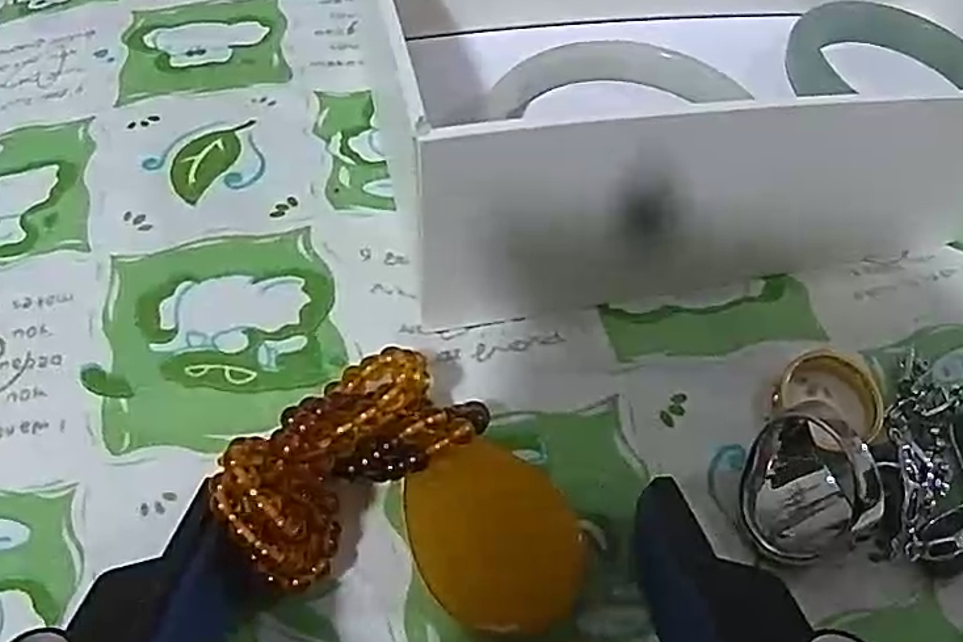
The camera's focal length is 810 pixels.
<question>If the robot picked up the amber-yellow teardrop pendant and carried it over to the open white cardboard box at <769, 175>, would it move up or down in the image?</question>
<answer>Up.</answer>
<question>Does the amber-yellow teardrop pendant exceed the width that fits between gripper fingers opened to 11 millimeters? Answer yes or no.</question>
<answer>Yes.</answer>
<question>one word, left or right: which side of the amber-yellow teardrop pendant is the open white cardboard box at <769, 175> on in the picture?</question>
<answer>Right.</answer>
